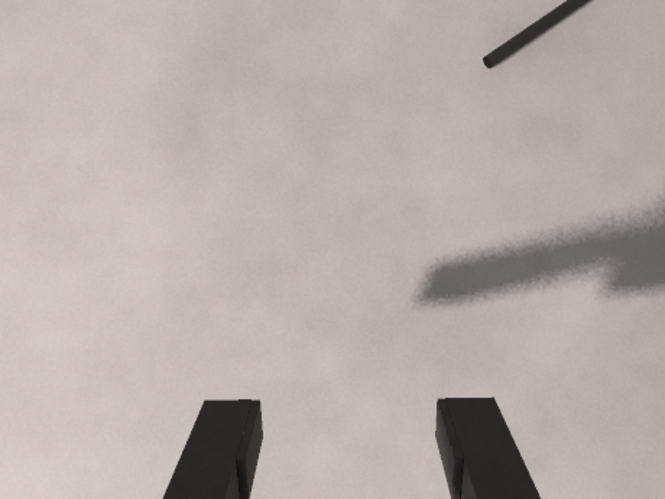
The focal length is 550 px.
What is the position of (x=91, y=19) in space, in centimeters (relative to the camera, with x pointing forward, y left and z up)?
(19.4, 8.4, 8.0)

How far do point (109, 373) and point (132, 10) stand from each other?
0.125 meters

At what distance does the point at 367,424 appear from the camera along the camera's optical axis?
0.180 metres

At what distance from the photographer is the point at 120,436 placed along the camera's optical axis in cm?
17.6

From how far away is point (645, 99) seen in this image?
0.197 metres

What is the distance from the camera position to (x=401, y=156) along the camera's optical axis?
19.1 cm

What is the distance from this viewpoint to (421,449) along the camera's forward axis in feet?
0.588

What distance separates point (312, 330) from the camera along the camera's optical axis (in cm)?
18.3

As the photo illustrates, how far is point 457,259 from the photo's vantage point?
18.8cm

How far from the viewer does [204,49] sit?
0.194 metres

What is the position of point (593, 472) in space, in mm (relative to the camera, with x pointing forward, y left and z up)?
(180, -87, -74)

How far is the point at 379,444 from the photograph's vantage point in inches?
7.04

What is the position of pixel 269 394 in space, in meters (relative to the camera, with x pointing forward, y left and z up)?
(0.180, 0.021, -0.048)
